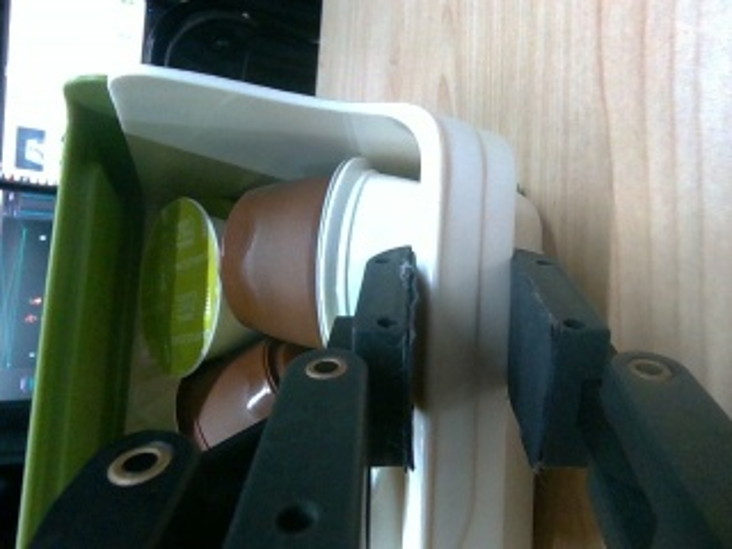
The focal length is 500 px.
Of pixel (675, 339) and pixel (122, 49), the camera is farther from pixel (122, 49).
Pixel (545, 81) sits 15.8cm from the camera.
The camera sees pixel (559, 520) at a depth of 13.4cm.
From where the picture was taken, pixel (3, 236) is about 161.1cm away.
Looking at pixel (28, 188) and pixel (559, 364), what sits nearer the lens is pixel (559, 364).
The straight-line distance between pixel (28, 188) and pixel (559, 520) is 189.0cm.
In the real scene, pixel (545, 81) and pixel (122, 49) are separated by 181.6cm, point to point.
